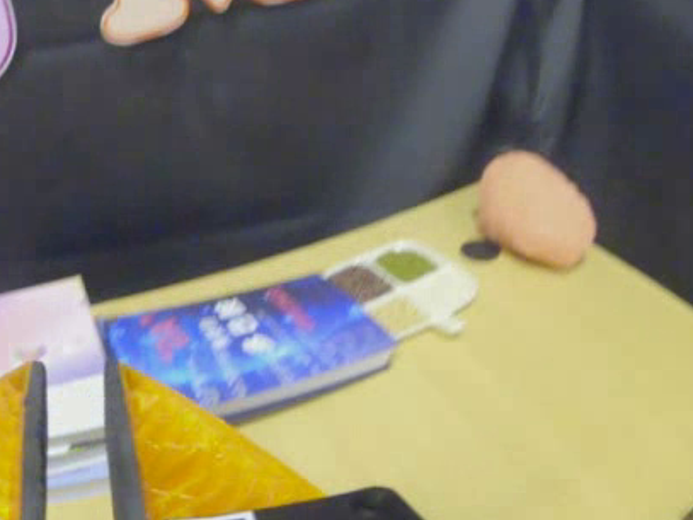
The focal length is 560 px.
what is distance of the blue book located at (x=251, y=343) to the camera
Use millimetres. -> 520 mm.
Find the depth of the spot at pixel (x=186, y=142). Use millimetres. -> 719 mm.
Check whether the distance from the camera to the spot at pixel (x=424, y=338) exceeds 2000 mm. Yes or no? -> No.
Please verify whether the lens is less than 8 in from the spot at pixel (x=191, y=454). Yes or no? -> Yes.
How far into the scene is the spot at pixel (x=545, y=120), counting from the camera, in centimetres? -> 95.1 cm.
